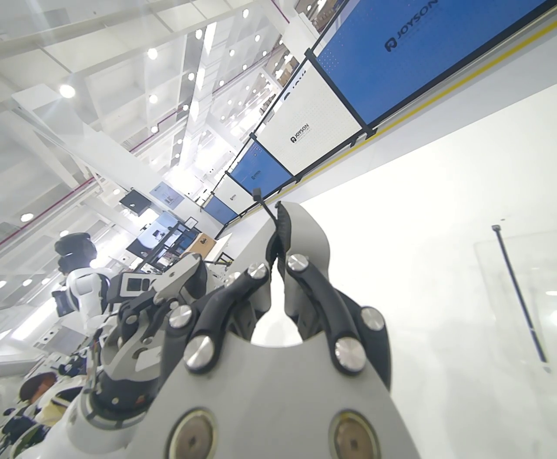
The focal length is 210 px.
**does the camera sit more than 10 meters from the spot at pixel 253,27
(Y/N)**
N

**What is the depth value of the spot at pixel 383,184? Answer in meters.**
0.410

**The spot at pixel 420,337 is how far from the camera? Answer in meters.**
0.196

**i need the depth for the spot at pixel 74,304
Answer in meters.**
1.261

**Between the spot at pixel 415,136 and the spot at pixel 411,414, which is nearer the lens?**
spot at pixel 411,414

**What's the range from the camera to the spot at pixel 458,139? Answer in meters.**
0.328

